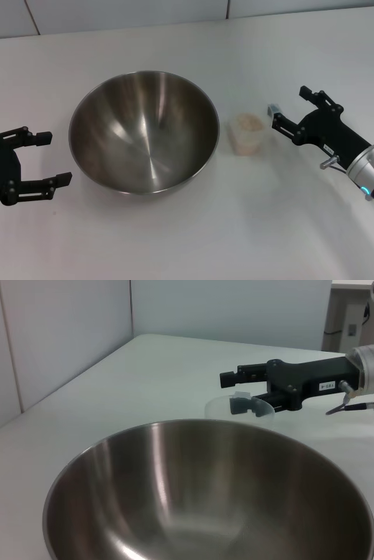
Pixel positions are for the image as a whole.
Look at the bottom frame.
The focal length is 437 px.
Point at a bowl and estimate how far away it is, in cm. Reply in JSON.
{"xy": [210, 502], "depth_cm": 40.5}
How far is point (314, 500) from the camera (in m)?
0.349
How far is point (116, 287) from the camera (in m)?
0.841
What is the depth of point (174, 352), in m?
0.825
